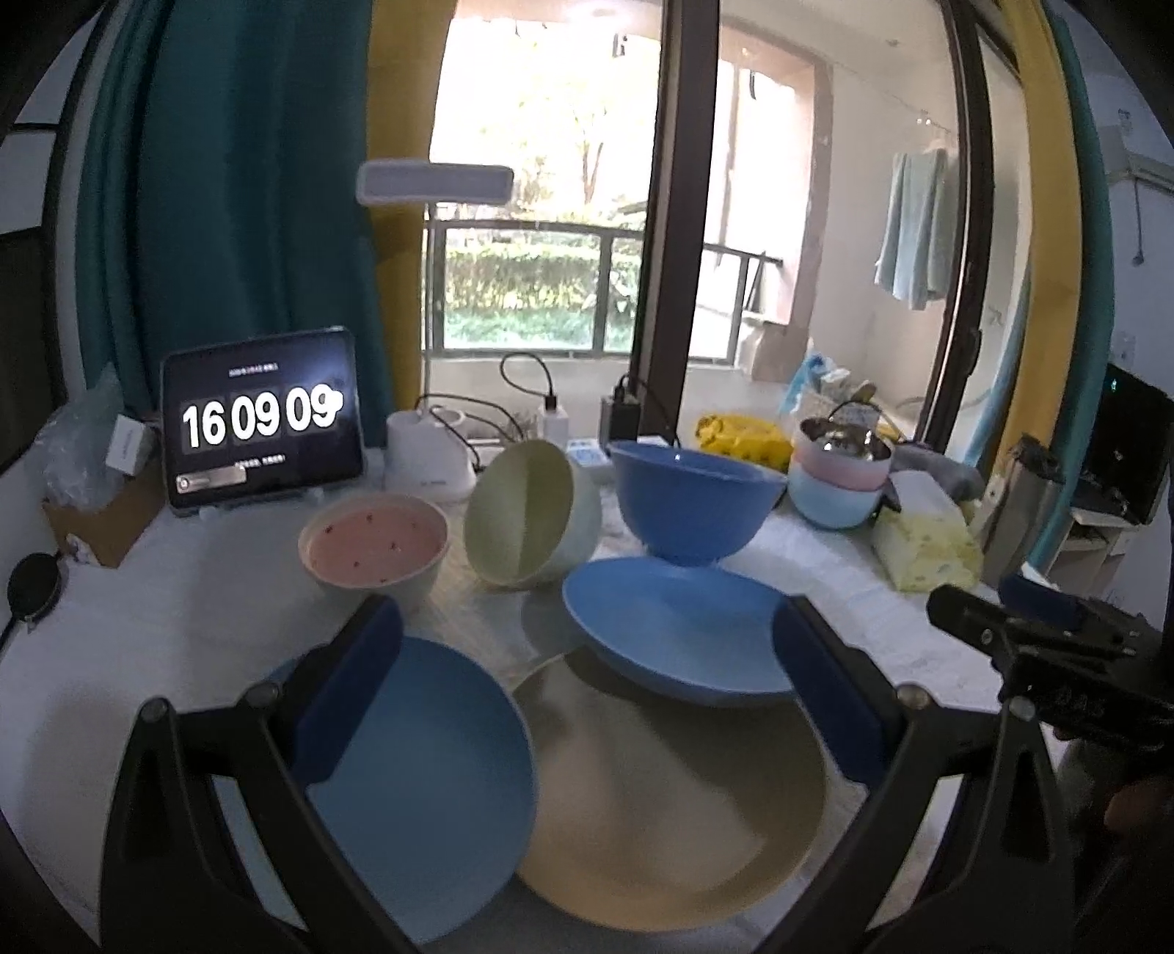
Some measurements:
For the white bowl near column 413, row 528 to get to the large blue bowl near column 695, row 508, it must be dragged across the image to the right.
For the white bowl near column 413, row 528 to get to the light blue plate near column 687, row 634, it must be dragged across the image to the right.
